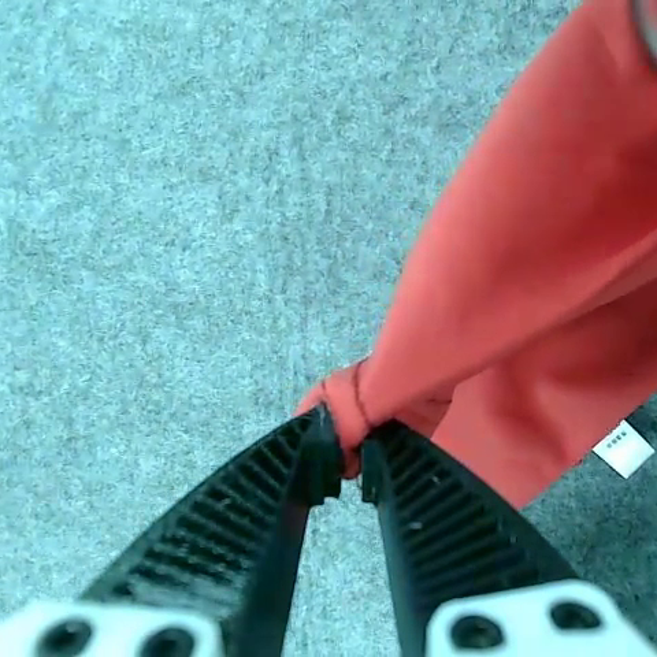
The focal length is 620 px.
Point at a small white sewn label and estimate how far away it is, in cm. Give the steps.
Location: (622, 451)
Edge pixels: (608, 465), (639, 434)
Span in the image = √((639 - 608)² + (465 - 434)²) = 44 px
True span ≈ 1.6 cm
Distance from the camera = focal length × true span / span in the image = 620 × 1.6 / 44 = 22.5 cm
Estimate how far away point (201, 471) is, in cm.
27.7
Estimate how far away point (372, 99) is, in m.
0.263
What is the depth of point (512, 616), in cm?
7.5
